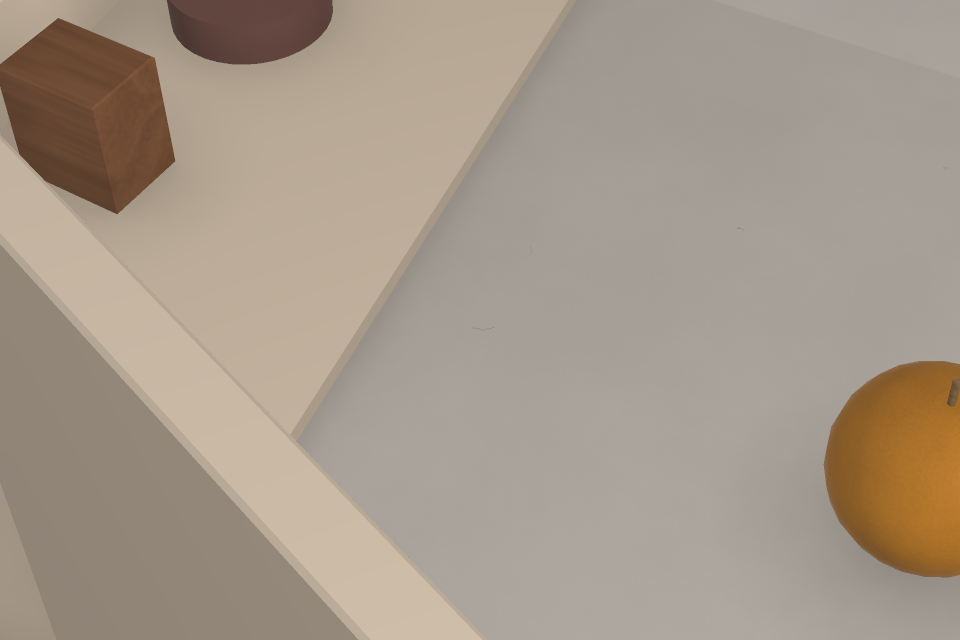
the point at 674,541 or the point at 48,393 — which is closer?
the point at 48,393

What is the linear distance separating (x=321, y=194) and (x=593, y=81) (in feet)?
0.409

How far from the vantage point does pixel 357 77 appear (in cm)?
70.3

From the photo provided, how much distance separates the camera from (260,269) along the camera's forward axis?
0.632 metres

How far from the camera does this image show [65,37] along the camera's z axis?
0.643m

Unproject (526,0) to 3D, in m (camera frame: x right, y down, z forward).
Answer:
(0.019, -0.131, 0.735)

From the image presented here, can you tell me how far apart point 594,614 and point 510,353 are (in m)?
0.109

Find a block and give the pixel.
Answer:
(87, 114)

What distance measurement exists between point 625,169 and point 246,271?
0.487 ft

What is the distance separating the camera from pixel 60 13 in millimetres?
703

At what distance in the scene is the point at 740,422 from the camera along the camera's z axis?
1.929 feet

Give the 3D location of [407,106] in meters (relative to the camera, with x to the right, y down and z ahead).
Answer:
(-0.028, -0.082, 0.691)

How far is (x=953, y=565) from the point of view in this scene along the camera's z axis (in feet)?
1.696

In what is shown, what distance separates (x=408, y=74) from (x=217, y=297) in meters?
0.135

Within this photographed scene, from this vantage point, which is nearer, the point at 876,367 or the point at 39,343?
the point at 39,343

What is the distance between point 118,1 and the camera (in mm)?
741

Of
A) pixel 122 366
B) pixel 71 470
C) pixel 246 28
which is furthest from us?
pixel 246 28

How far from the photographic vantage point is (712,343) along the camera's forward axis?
0.612m
